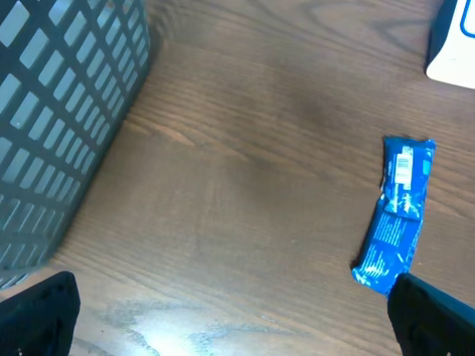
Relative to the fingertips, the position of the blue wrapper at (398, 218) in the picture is higher.
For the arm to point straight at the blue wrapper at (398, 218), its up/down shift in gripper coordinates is 138 millimetres down.
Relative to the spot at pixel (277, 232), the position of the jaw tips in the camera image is lower.
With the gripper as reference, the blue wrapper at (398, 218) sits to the right.
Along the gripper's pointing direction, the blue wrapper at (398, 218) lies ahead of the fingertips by 244 millimetres.
